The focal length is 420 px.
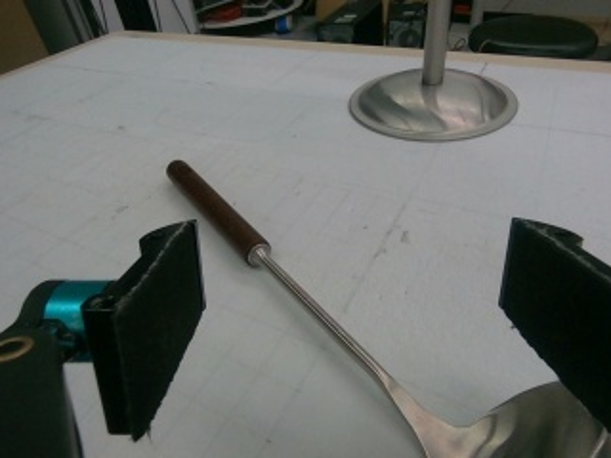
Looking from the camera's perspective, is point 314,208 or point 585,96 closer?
point 314,208

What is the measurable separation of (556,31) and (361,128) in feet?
3.29

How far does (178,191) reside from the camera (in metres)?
0.31

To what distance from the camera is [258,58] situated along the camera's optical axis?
52.3 centimetres

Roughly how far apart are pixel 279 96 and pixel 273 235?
215 mm

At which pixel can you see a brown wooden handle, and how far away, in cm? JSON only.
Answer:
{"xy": [214, 212], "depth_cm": 25.9}

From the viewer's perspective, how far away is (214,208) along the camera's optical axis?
0.857ft

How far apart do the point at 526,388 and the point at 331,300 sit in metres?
0.09

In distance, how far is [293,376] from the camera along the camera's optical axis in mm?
184

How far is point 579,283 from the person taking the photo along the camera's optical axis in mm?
75

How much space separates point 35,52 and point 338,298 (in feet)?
7.25

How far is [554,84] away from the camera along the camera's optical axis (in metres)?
0.38

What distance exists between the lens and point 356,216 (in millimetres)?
263

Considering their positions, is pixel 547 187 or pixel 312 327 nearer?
pixel 312 327

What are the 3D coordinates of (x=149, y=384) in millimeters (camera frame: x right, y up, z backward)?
(-28, -28, -74)

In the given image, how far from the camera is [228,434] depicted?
16.7cm

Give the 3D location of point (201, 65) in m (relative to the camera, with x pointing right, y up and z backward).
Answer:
(-0.131, 0.206, -0.521)

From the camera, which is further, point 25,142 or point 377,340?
point 25,142
